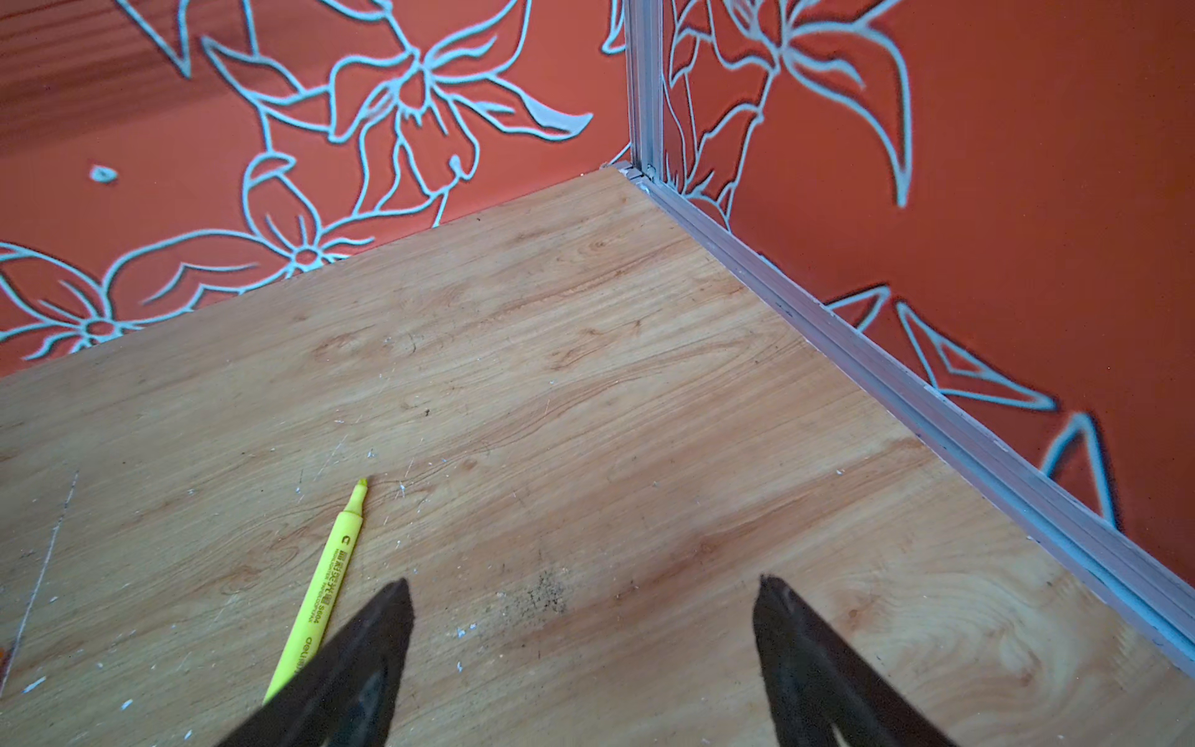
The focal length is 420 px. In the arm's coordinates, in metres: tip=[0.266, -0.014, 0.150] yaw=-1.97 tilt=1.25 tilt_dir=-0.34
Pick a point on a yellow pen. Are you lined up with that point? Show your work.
Yellow pen: pixel (304, 639)
Spot straight below the gripper: (635, 702)
Error right in the image ≈ -0.169 m
Error up in the image ≈ 0.028 m
Image right, in the arm's axes = (cos(yaw), sin(yaw)) = (cos(-1.97), sin(-1.97)) = (-0.389, -0.921)
Image up, in the arm's axes = (-sin(yaw), cos(yaw)) = (0.921, -0.389)
Move = error right × image right + error up × image up = -0.169 × (-0.389, -0.921) + 0.028 × (0.921, -0.389) = (0.092, 0.145) m
New position = tip + move = (0.266, -0.014) + (0.092, 0.145) = (0.358, 0.131) m
Distance to move = √(0.092² + 0.145²) = 0.172 m
Lined up (within 0.02 m)? 0.172 ≥ 0.02, so no
